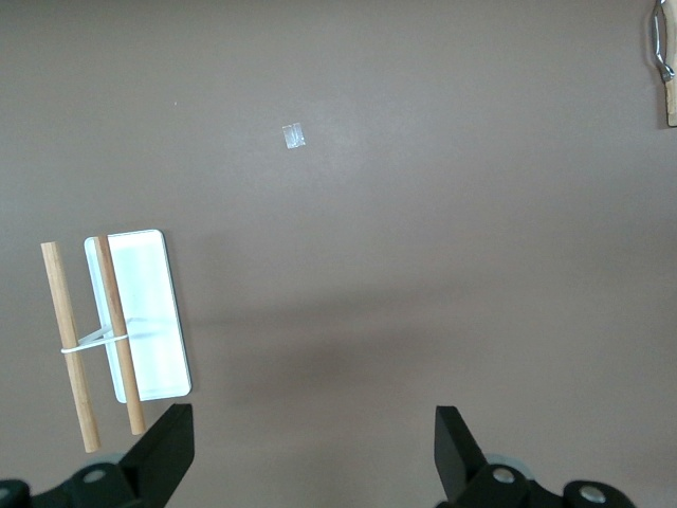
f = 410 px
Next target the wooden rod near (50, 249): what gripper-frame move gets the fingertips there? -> Left: 30.0 cm, up: 4.8 cm and forward: 27.2 cm
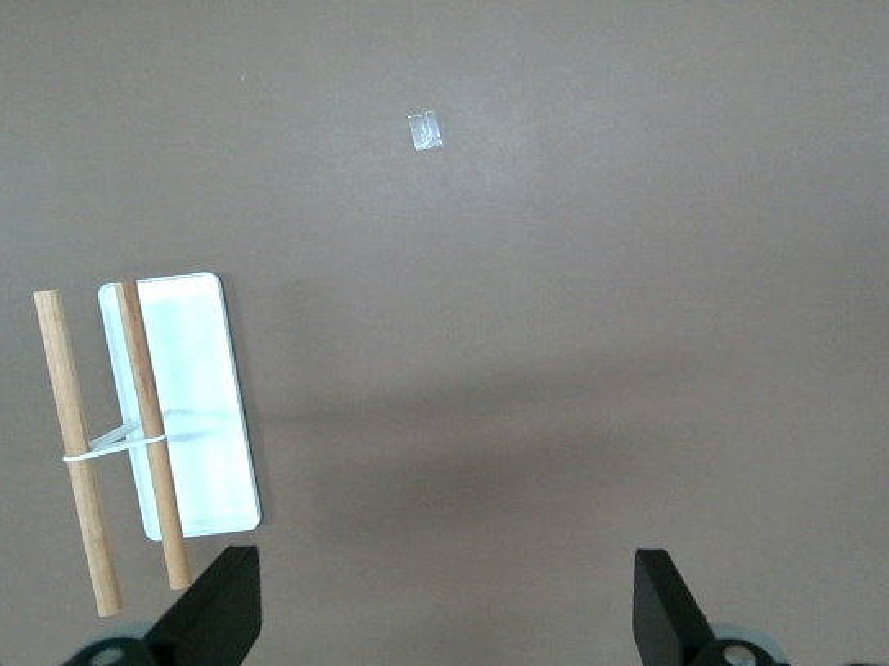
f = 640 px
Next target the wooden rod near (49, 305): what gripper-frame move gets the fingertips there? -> Left: 29.2 cm, up: 5.0 cm and forward: 27.2 cm
